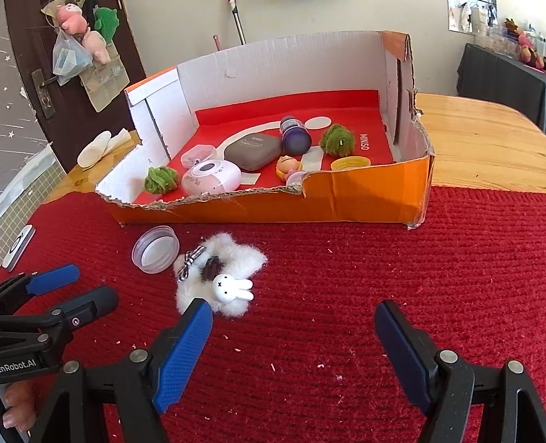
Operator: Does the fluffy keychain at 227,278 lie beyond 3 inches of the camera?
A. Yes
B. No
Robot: A
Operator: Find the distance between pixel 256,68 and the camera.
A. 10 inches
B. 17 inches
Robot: A
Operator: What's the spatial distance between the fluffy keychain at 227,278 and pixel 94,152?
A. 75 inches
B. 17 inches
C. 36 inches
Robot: B
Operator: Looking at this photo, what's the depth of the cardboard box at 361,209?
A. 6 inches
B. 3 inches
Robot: A
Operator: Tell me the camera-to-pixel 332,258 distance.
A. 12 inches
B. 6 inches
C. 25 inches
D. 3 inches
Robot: B
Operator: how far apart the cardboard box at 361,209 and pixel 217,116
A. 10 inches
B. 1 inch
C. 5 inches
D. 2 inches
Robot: A
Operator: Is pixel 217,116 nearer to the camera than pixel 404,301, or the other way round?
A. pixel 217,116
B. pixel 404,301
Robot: B
